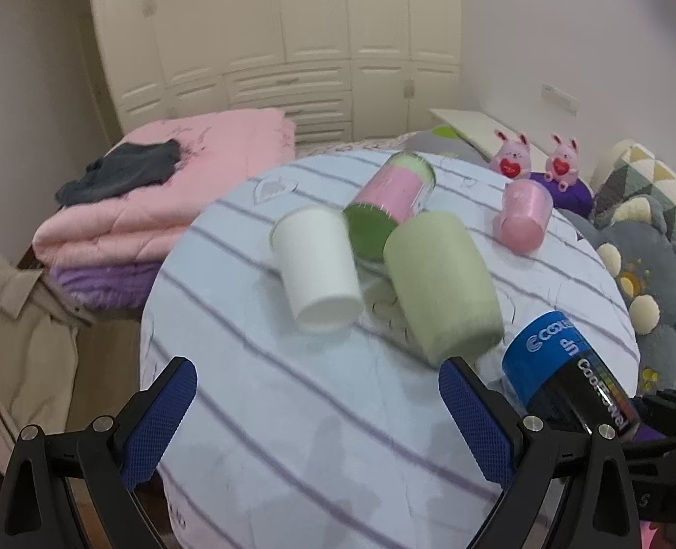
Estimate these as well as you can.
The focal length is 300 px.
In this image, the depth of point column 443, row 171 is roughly 42.7 cm.
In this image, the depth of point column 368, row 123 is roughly 185.6 cm.
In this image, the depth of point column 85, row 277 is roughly 75.9 cm.
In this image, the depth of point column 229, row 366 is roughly 21.4 cm.
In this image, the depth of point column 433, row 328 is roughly 18.7 cm.
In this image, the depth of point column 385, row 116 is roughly 183.5 cm.
